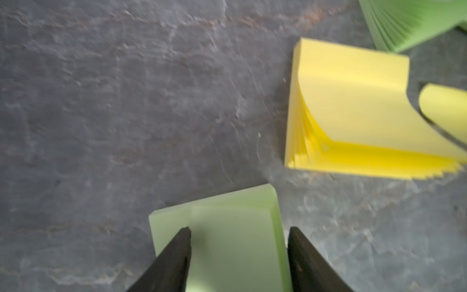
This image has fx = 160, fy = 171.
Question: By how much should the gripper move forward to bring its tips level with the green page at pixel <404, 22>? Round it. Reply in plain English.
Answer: That'd be 2 in.

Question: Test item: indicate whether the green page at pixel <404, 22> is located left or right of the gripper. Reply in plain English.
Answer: Right, I think.

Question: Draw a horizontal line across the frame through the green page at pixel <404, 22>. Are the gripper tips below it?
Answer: Yes.

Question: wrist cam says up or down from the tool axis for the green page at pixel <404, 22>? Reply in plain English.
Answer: It has to go up to point at the green page at pixel <404, 22>.

